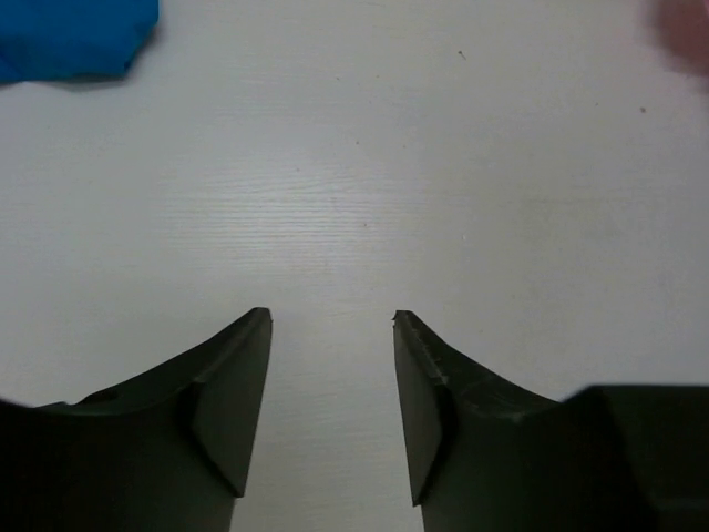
Measured from the camera, the closer of the spot at pixel <695, 330> and the spot at pixel <51, 279> is the spot at pixel <51, 279>.
From the look of it, the spot at pixel <360, 140> is 0.379 m from the camera.
From the look of it, the spot at pixel <577, 142> is 0.423 m from the camera.
The distance of the spot at pixel <577, 142> from the spot at pixel <51, 279> is about 0.477 m.
